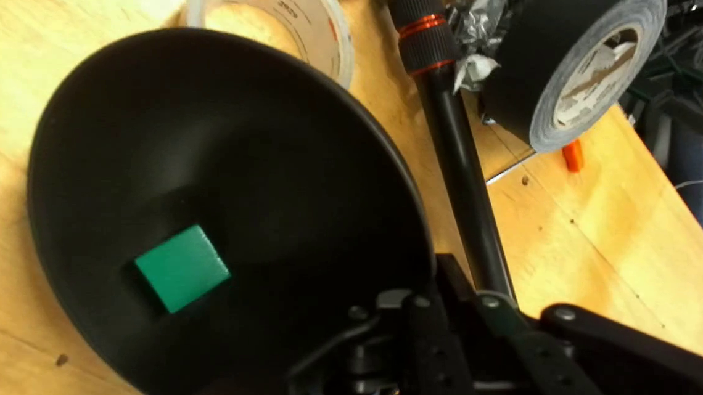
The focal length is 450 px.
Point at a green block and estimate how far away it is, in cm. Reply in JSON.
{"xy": [182, 267], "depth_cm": 21.2}
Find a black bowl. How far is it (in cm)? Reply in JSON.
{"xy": [201, 133], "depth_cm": 19.4}
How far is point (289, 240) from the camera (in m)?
0.213
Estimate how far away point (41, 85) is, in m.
0.228
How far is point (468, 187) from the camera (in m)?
0.317
